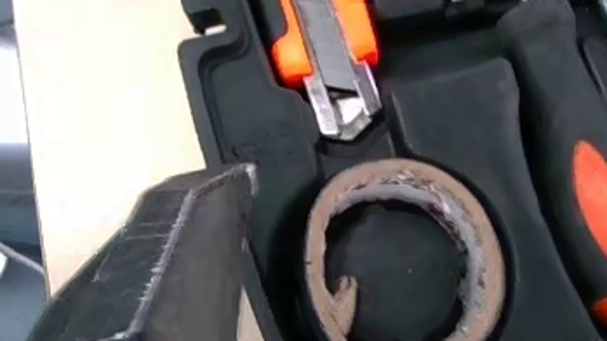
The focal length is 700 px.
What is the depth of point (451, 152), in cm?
18.1
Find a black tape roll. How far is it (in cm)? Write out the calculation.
Pixel: (406, 268)
Endpoints: (305, 270), (505, 270)
Size in pixels = 505 - 305 = 200 px
Actual size: about 4.8 cm
Depth = focal length * actual size / size in pixels = 700 * 4.8 / 200 = 16.8 cm
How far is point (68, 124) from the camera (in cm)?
20.2
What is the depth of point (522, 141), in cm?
18.7
